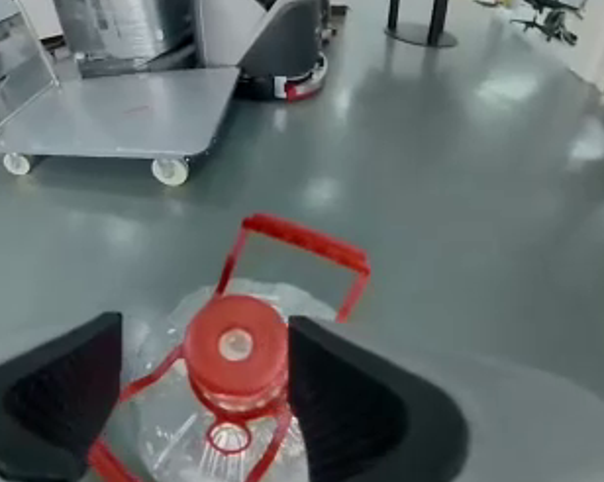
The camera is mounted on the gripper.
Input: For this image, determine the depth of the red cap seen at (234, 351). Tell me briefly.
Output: Approximately 6.5 inches.
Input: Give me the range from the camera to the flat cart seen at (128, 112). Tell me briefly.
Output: Somewhere near 35.3 inches.
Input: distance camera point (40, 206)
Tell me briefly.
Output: Maybe 32.5 inches.
